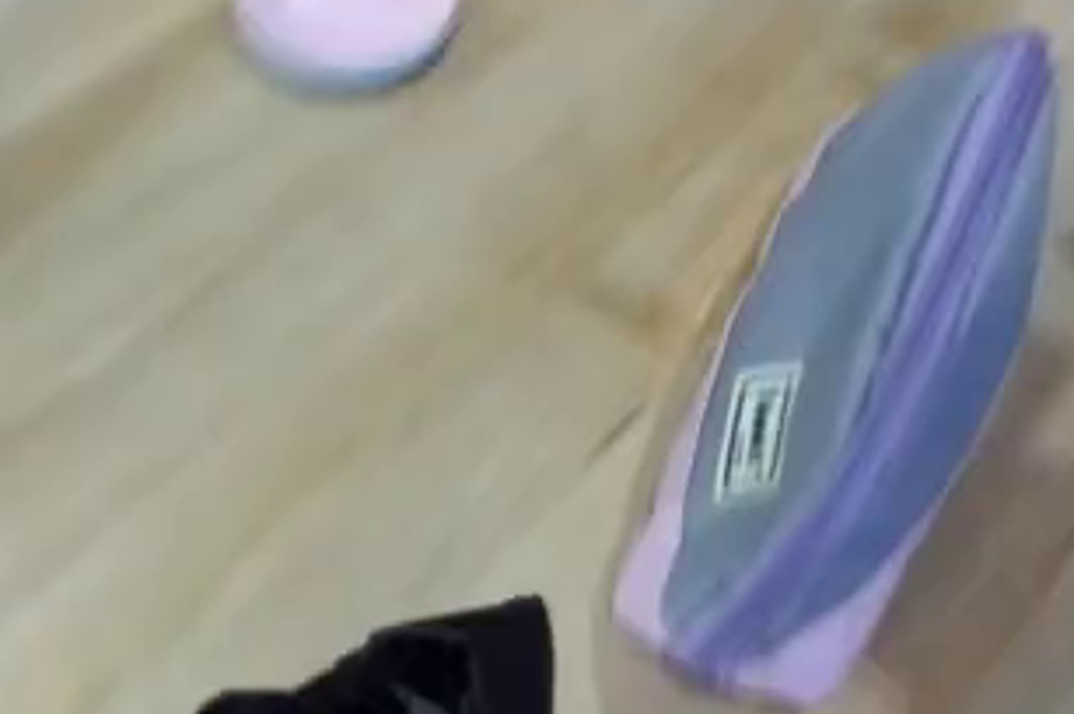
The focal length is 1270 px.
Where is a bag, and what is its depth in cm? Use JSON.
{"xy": [858, 372], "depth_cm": 31.7}
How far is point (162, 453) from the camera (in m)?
0.392
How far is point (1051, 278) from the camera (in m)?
0.453
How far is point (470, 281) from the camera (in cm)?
42.9
